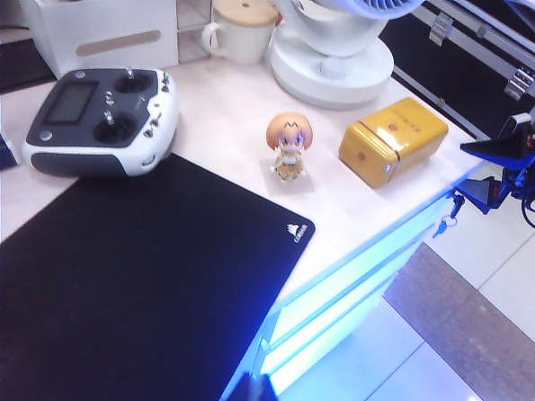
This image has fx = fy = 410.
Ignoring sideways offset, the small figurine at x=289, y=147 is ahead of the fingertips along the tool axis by 40 centimetres.
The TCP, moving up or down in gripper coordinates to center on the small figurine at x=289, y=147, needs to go 8 centimetres down.
